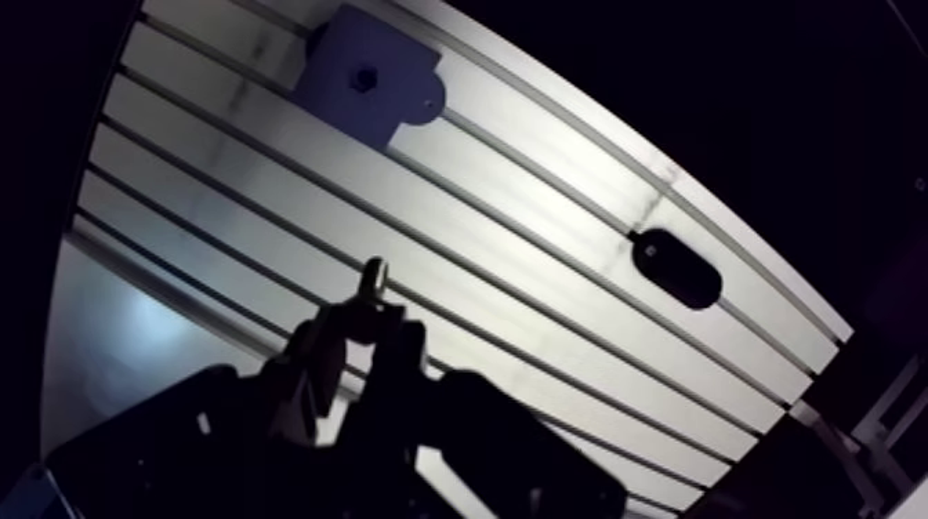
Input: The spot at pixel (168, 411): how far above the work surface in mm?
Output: 328 mm
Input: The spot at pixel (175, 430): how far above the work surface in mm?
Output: 328 mm
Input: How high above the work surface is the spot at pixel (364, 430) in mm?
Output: 334 mm
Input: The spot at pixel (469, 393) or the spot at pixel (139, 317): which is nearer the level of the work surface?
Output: the spot at pixel (139, 317)
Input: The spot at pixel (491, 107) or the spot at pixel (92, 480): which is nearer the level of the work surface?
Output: the spot at pixel (491, 107)
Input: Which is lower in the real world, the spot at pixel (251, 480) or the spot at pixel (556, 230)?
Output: the spot at pixel (556, 230)
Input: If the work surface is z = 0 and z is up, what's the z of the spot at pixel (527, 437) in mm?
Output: 331 mm
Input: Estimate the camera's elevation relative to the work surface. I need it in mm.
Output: 415 mm
